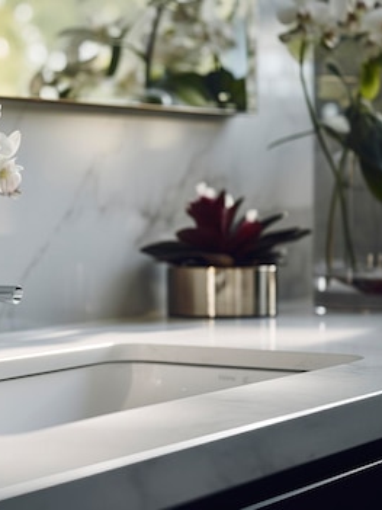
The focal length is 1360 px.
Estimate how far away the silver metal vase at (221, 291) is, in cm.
204.7
